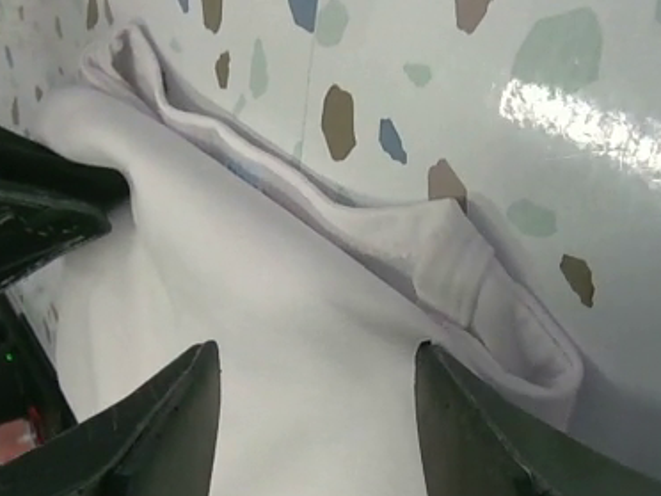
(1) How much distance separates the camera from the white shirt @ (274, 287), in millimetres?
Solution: 190 mm
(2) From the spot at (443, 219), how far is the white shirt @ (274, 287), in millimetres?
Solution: 57 mm
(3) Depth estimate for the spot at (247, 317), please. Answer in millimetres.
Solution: 202 mm
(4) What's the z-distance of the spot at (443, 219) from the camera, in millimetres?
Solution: 153 mm
